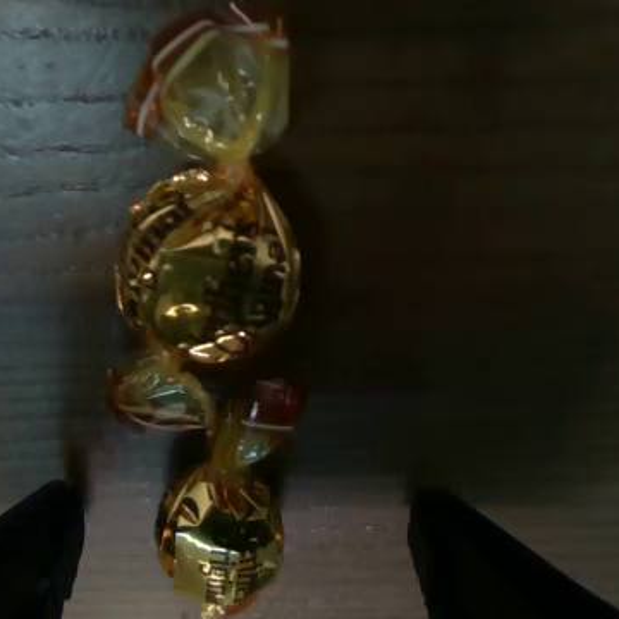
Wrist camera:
> For my lab report, what is the width of the gold foil candy at [208, 272], in mm?
22 mm
